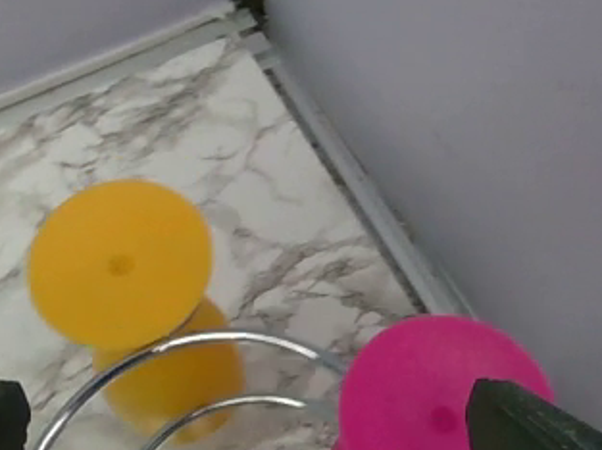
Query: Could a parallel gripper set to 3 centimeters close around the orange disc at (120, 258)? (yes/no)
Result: No.
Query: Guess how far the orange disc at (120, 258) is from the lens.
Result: Close to 30.6 centimeters.
